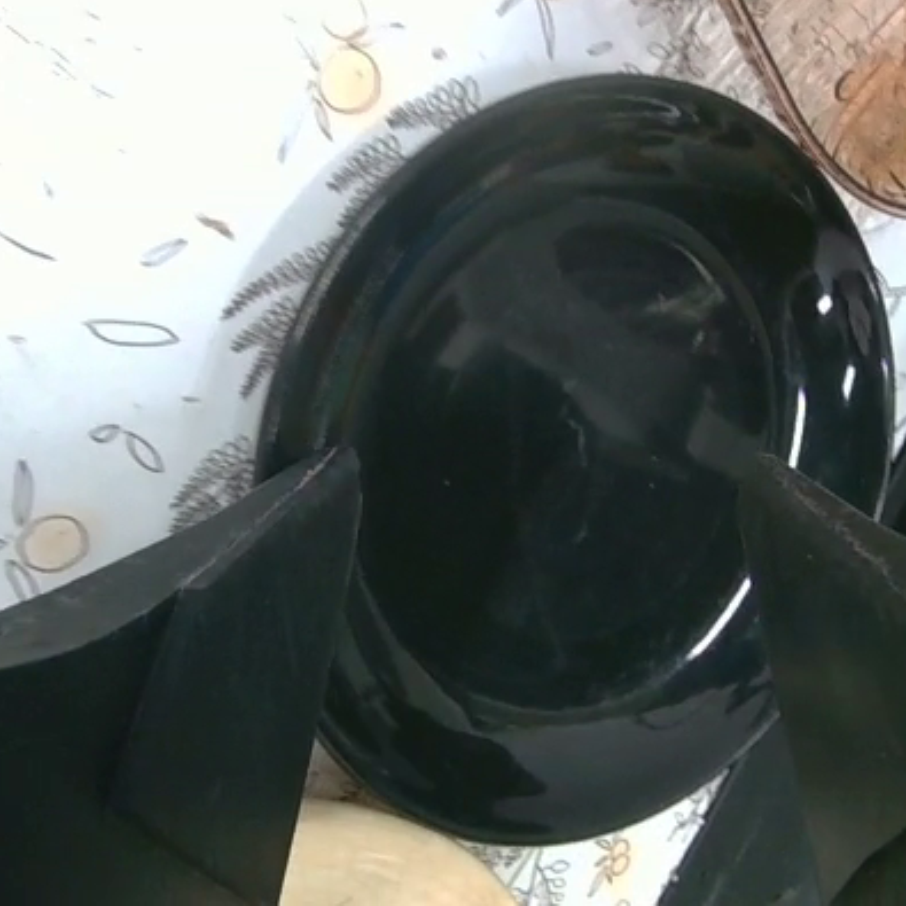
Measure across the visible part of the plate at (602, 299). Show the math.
True span ≈ 14.5 cm
Edges: (395, 805), (735, 103)
Span in pixels = √((735 − 395)² + (805 − 103)²) = 780 px
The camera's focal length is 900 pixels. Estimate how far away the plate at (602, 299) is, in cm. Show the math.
Distance from the camera = focal length × true span / span in pixels = 900 × 14.5 / 780 = 16.7 cm
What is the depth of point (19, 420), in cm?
13.4
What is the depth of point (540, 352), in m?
0.173
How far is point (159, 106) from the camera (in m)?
0.139
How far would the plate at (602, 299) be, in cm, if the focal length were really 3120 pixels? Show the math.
Distance from the camera = focal length × true span / span in pixels = 3120 × 14.5 / 780 = 58.0 cm
